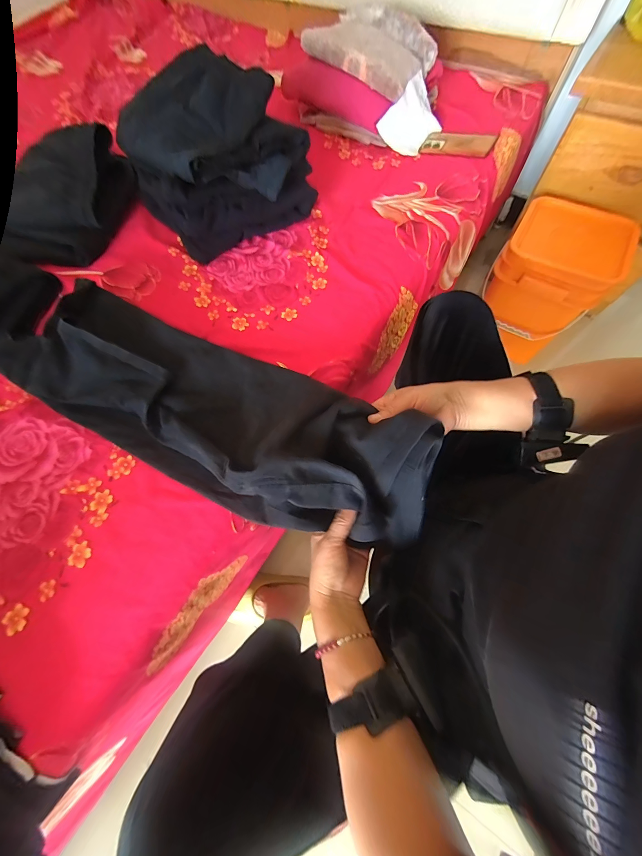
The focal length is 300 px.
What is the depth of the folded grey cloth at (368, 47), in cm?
72.3
